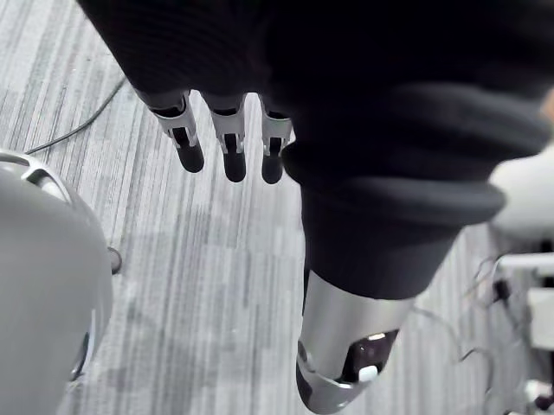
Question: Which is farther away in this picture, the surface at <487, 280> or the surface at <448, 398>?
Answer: The farther one is the surface at <487, 280>.

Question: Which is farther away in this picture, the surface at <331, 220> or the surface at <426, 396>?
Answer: The farther one is the surface at <426, 396>.

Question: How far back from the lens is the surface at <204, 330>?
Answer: 58.5 centimetres, roughly.

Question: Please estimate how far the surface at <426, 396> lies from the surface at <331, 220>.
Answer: It comes to 104.7 centimetres.

